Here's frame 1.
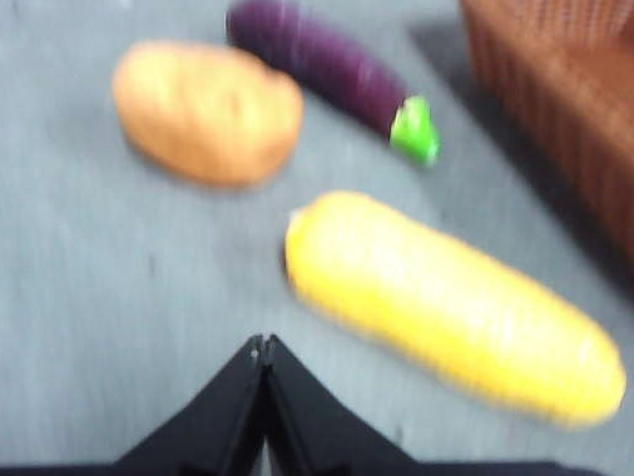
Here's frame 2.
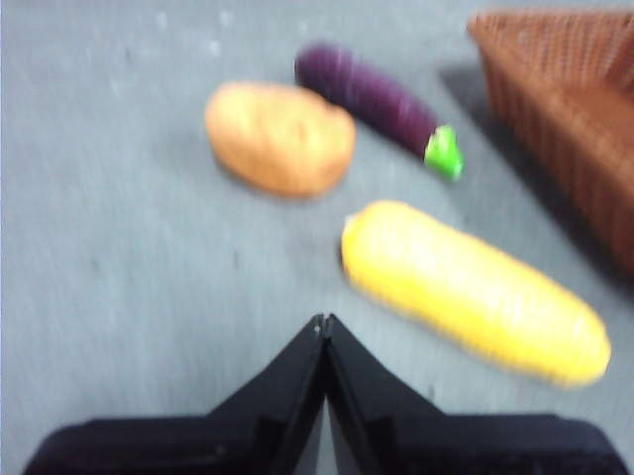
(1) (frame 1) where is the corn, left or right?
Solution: Right
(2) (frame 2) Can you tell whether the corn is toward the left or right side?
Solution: Right
